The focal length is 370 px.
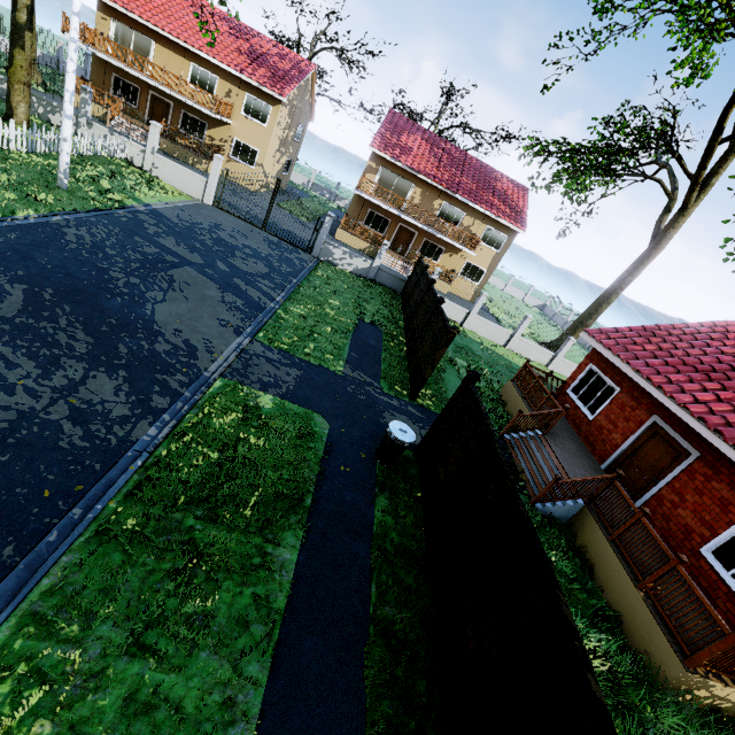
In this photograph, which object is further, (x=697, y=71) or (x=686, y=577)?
(x=697, y=71)

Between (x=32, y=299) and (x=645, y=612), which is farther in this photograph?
(x=32, y=299)

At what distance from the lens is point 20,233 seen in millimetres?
9617

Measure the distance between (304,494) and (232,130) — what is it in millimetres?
29918

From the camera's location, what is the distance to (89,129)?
1873 centimetres

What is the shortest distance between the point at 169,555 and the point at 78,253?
932 centimetres

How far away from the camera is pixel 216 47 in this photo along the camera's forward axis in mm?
25266

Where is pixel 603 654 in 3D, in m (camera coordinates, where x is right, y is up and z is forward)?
(4.08, -4.95, 6.35)

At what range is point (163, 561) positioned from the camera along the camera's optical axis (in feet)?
15.8

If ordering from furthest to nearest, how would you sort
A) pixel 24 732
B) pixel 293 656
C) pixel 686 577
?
pixel 686 577 → pixel 293 656 → pixel 24 732

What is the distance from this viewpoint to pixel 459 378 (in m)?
14.8

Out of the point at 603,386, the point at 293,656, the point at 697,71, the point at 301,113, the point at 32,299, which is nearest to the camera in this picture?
the point at 293,656

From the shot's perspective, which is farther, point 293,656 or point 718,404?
point 718,404

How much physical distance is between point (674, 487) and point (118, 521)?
12.0 meters

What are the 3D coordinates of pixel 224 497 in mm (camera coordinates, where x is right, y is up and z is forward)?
(-2277, -2075, 5852)

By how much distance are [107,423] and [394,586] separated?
17.9 ft

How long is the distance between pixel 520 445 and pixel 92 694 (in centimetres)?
1087

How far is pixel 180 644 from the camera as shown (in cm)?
416

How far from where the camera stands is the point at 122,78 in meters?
26.1

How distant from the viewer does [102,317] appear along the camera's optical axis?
8320mm

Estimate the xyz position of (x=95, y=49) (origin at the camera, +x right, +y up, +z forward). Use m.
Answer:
(-17.49, 20.45, 23.67)

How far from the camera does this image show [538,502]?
9242mm

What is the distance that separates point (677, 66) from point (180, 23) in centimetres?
2992
